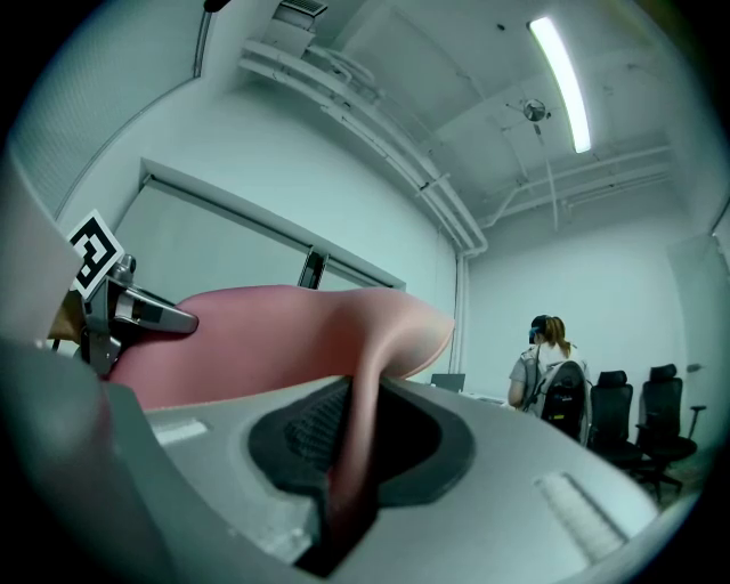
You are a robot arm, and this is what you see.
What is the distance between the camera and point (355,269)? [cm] Close to 142.7 cm.
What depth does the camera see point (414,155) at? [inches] The camera is 52.0 in from point (414,155).
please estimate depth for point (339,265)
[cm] Approximately 134.5 cm.
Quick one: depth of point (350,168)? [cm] 136.6 cm, roughly.
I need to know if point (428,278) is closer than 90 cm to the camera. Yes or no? No.
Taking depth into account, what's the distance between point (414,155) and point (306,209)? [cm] Roughly 113.5 cm in a straight line.
